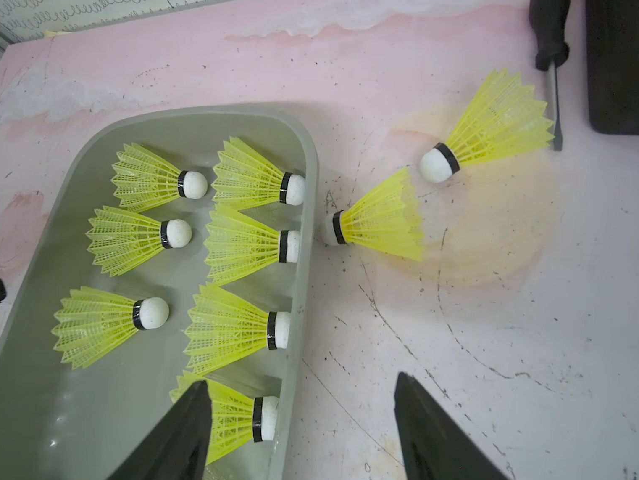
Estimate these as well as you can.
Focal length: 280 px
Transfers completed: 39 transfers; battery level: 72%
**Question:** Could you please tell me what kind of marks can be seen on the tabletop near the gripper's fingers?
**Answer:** Dark, thin scratches or cracks

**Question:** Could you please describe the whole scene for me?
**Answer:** A grey tray holding several yellow shuttlecocks with white bases sits on a worn, pinkish-white surface, and two more shuttlecocks lie outside it. A screwdriver and a dark object are near the upper right corner. Two dark gripper fingers reach in from the bottom edge.

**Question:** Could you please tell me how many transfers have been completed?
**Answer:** 39 transfers

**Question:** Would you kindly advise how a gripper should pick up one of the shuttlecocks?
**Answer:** Grip it gently by the firm rounded base so the thin skirt isn't crushed.

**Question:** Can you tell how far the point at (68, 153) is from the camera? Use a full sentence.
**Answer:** From where the picture was taken, the point at (68, 153) is about 36.2cm away.

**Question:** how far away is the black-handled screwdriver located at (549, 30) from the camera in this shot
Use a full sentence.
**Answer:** Looking through the camera, the black-handled screwdriver located at (549, 30) is about 24.1cm away.

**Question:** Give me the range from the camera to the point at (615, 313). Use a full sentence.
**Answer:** From the viewpoint of this photo, the point at (615, 313) is 19.6cm away.

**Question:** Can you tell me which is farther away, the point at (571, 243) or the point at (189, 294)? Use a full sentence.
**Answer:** Comparing how far the point at (571, 243) and the point at (189, 294) are from the camera, the farther is the point at (189, 294).

